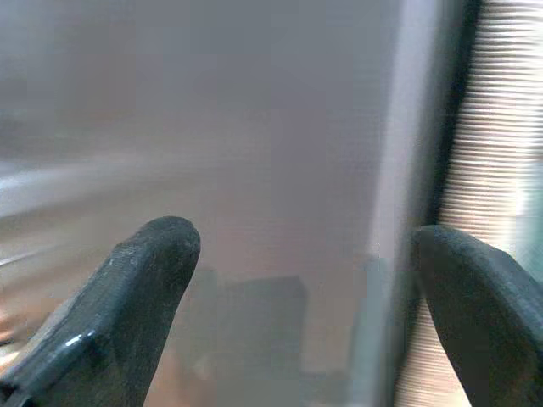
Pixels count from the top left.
Of the surface at 355,248 and the surface at 114,389, the more distant from the viewpoint is the surface at 355,248.
Of the surface at 418,129 and the surface at 302,352, the more distant from the viewpoint is the surface at 302,352.
In camera coordinates, the surface at 412,18 has a depth of 4.1 inches.
The distance separating the surface at 114,389 and the surface at 503,77 is roughly 5.0 inches.
The z-distance from the camera to the surface at 503,77 is 4.0 inches.
In this image, the depth of the surface at 401,47 is roughly 4.3 inches.
A string stretched from the surface at 412,18 to the surface at 355,248 would measure 3.2 inches.
The 3D distance between the surface at 401,47 and the surface at 302,352 comes to 5.3 inches.
